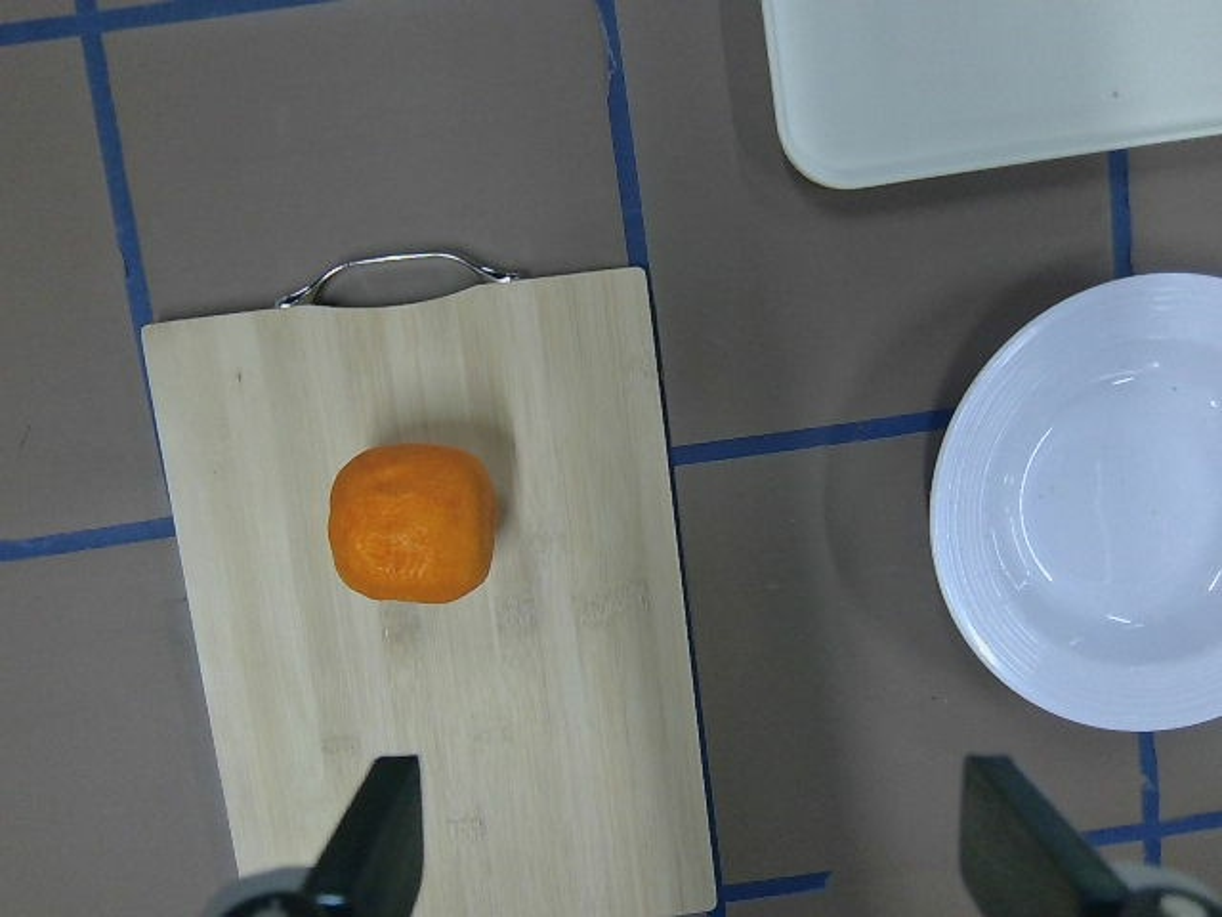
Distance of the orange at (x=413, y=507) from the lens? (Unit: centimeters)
Looks like 36.8 cm.
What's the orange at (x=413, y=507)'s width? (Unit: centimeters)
Around 6.8 cm across.
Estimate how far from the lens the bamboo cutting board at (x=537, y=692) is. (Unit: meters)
Looks like 0.448 m.
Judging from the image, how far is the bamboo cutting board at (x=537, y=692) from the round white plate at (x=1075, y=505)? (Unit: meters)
Around 0.290 m.
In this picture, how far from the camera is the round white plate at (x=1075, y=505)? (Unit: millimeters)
That's 452 mm.
